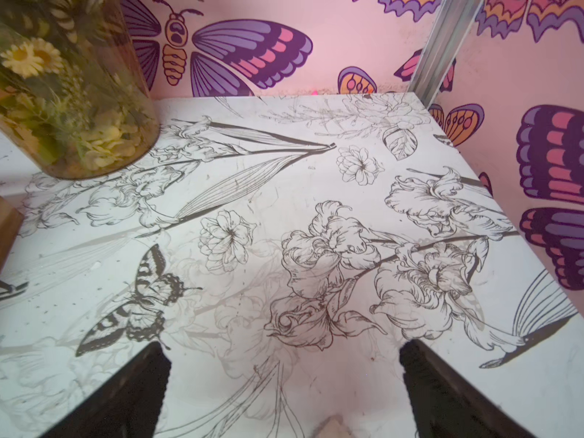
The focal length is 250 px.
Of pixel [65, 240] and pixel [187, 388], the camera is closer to pixel [187, 388].
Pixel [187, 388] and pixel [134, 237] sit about 0.137 m from each other.
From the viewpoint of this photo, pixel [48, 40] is 0.177 m away.
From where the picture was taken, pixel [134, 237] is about 0.231 m away.
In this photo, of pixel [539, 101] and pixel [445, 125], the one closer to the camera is pixel [539, 101].
